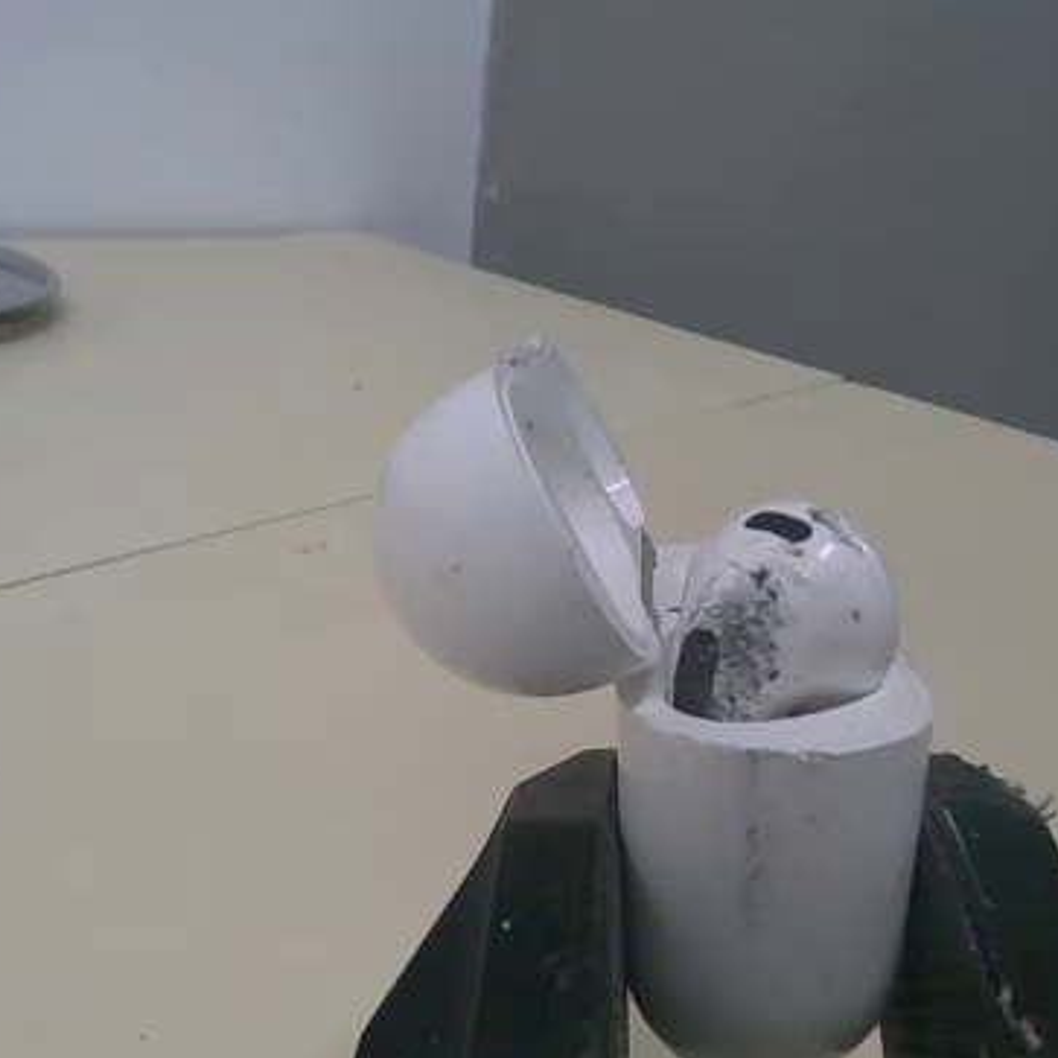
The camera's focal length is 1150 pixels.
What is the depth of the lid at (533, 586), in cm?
7.1
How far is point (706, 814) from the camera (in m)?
0.07
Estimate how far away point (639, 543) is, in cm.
7.4
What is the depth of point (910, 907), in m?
0.08
